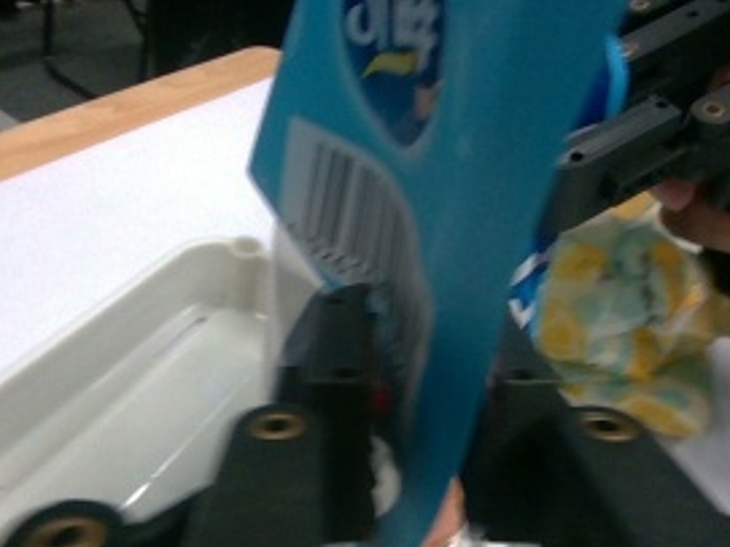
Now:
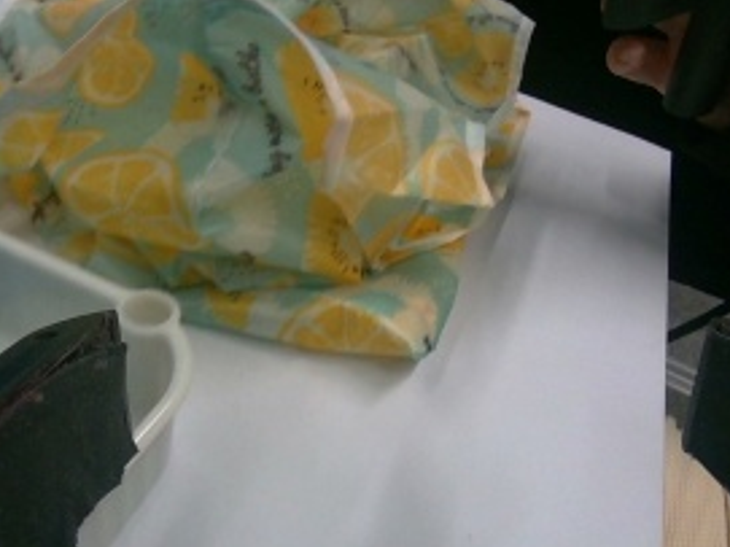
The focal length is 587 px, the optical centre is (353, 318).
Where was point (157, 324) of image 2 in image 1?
hidden
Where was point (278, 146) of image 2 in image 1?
[650, 309]
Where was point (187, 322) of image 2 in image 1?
hidden
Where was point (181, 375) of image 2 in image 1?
hidden
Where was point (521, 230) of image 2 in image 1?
out of view
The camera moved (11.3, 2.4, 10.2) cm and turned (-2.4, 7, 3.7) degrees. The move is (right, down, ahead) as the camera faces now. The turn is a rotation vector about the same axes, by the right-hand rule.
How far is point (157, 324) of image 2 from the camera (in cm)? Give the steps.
In image 1: hidden, so can't triangulate
Depth by eye: about 15.8 cm
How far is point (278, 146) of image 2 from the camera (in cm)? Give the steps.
In image 1: (650, 309)
Lens distortion: small
With the camera's turn undone = (650, 309) rotated by (2.4, -7, -3.7) degrees = (563, 269)
Parallax in x = 563 - 278 = 285 px
Pixels from centre = 563 - 353 = 210 px
Depth = (focal length * move right - pixels from centre * move ahead) / parallax = (587 * 11.3 - 210 * 10.2) / 285 = (6633.1 - 2142) / 285 = 4491.1 / 285 = 15.8 cm
